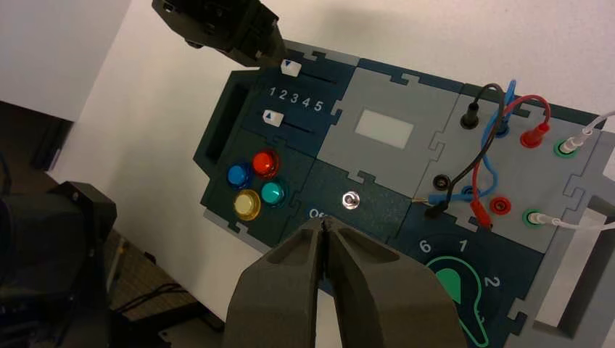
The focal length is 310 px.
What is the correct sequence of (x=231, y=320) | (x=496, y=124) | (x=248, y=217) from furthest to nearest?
(x=248, y=217) → (x=496, y=124) → (x=231, y=320)

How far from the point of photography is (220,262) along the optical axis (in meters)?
0.43

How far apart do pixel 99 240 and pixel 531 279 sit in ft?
1.48

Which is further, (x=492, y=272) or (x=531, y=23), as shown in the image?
(x=531, y=23)

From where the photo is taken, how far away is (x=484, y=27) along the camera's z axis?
345 mm

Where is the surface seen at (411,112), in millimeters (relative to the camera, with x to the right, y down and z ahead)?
(95, -54, 276)

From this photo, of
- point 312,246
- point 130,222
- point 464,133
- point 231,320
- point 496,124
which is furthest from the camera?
point 130,222

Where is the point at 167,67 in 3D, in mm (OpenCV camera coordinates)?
(-243, -184, 539)

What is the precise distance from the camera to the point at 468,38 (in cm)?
35.0

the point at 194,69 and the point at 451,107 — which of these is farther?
the point at 194,69

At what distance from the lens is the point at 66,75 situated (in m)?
0.58

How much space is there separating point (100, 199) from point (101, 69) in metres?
0.35

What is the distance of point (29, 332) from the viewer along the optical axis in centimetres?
38.9

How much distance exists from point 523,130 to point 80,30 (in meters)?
0.71

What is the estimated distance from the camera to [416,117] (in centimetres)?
27.4

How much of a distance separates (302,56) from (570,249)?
1.032 feet

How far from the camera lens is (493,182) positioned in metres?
0.24

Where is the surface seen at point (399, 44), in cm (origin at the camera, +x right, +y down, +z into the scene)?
(11.6, -15.8, 38.0)

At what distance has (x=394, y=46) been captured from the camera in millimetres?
383

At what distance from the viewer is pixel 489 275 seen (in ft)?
0.76

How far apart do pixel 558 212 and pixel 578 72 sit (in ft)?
0.57

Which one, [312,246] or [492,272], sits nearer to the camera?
[312,246]

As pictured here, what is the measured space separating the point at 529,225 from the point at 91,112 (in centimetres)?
71.9
